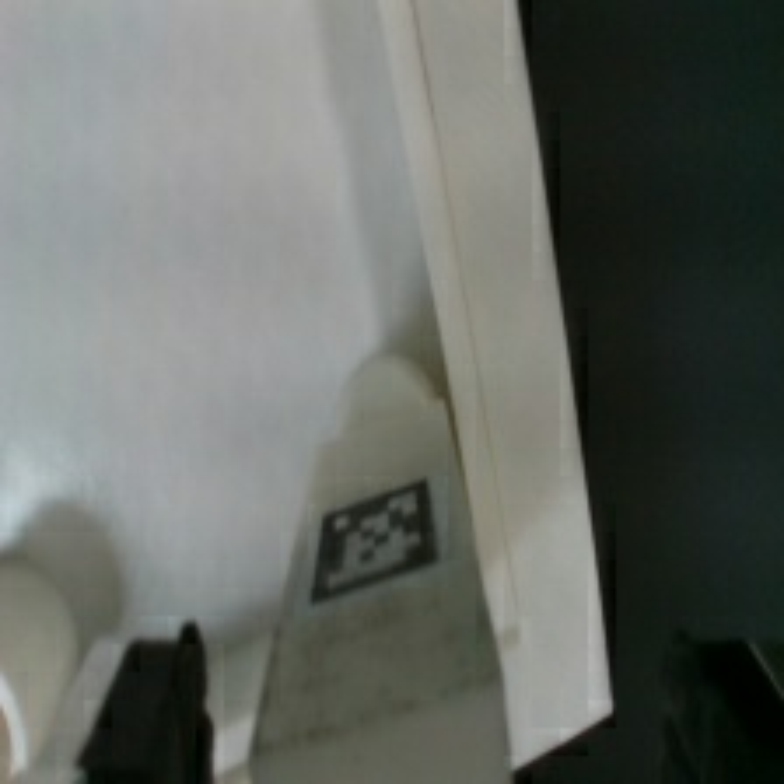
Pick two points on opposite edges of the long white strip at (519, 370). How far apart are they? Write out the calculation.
Actual size ~ 2.6 cm
Endpoints: (453, 382), (563, 363)
Size in pixels = sqrt((563 - 453)**2 + (382 - 363)**2) = 112 px
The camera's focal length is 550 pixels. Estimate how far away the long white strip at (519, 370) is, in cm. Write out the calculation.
Depth = focal length * actual size / size in pixels = 550 * 2.6 / 112 = 12.8 cm
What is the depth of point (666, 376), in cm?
15.9
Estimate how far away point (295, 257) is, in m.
0.149
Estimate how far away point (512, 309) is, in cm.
12.7
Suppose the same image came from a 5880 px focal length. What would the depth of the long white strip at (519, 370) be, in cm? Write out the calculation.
Depth = focal length * actual size / size in pixels = 5880 * 2.6 / 112 = 136.5 cm
